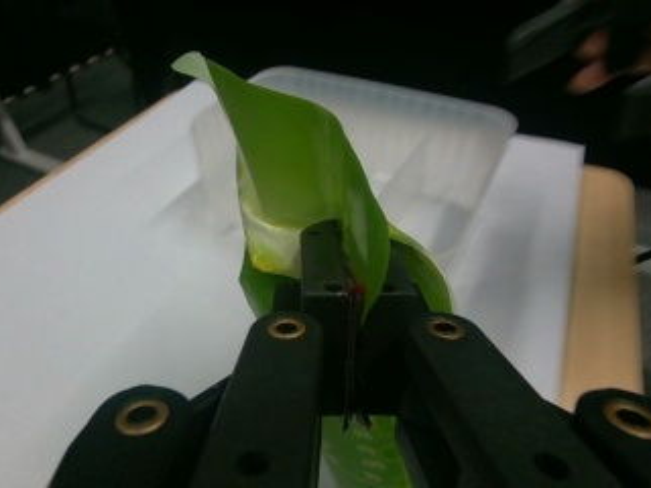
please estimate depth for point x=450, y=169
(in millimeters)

397

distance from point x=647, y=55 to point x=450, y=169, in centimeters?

16.5

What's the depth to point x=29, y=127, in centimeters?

181.8

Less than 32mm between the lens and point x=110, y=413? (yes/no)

No.

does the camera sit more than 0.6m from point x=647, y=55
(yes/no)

No.

